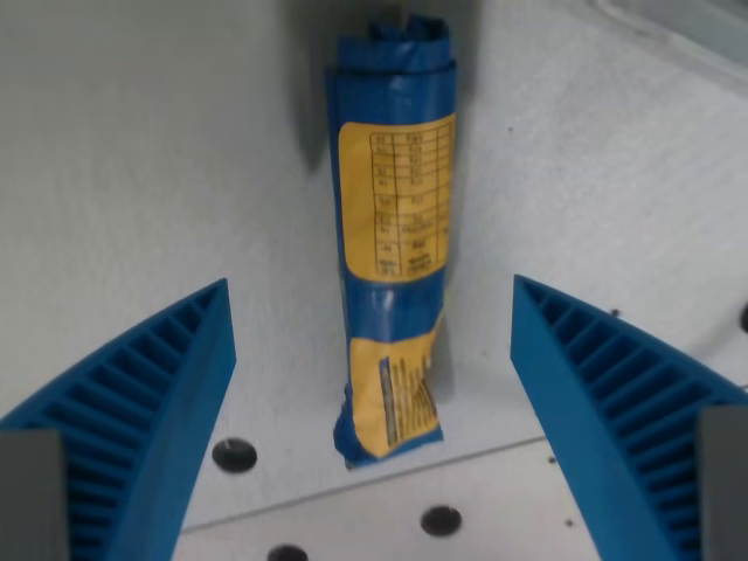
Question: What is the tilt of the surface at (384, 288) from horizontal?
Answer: Roughly 10 degrees

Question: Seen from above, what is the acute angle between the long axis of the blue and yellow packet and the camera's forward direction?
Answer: Roughly 2 degrees

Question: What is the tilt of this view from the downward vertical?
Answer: Roughly 27 degrees

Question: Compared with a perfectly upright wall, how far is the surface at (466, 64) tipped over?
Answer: Roughly 90 degrees

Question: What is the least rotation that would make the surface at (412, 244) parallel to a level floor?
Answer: Roughly 13 degrees

